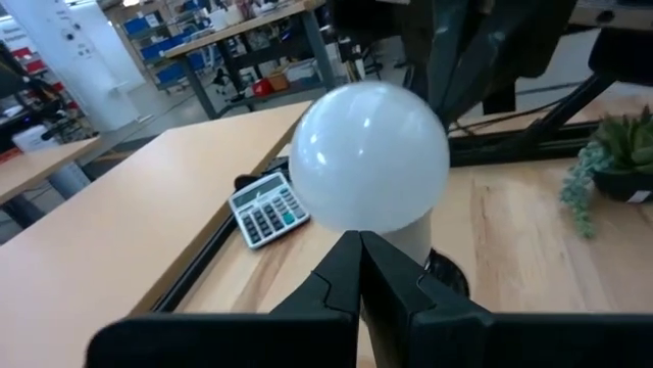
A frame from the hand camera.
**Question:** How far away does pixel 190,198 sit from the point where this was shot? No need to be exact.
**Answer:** About 81 centimeters

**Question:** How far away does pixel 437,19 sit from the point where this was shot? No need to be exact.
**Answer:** About 15 centimeters

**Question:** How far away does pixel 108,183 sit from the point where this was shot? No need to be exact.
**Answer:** About 113 centimeters

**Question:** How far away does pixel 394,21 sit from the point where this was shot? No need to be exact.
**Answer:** About 21 centimeters

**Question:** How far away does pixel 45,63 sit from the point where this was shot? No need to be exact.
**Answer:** About 450 centimeters

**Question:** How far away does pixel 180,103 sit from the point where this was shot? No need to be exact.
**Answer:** About 531 centimeters

